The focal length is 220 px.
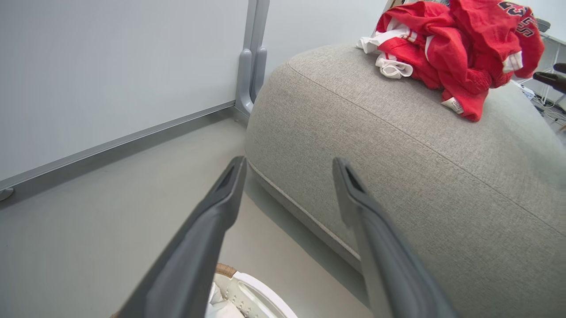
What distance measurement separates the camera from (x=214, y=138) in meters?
0.645

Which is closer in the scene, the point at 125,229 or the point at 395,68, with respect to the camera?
the point at 395,68

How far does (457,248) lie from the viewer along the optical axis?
0.256 metres

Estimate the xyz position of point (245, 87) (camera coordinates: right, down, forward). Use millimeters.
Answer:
(-118, -200, 666)

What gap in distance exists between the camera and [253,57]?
63.6cm

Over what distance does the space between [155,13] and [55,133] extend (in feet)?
0.904

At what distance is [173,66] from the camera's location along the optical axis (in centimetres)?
46.4

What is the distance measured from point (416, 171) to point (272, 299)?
0.756 ft

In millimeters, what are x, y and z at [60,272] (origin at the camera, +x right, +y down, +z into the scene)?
(-363, 197, 325)

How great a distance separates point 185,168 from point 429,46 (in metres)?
0.548

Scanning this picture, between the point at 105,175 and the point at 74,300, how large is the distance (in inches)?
9.91

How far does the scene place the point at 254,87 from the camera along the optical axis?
0.706 meters

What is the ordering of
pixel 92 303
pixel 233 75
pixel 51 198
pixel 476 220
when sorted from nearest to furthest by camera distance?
pixel 476 220
pixel 92 303
pixel 51 198
pixel 233 75

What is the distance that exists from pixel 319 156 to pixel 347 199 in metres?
0.246

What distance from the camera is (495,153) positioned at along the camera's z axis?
261mm

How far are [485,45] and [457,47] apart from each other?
0.104 ft

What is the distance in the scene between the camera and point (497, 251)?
0.778 ft

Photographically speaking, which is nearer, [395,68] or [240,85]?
[395,68]

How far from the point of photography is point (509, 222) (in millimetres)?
232

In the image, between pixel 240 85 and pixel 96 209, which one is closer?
pixel 96 209

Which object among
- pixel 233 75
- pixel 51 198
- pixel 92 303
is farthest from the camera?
pixel 233 75

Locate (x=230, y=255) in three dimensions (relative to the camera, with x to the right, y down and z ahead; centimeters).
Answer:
(-10.4, 20.3, 41.6)

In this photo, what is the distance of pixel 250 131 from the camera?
42.4cm
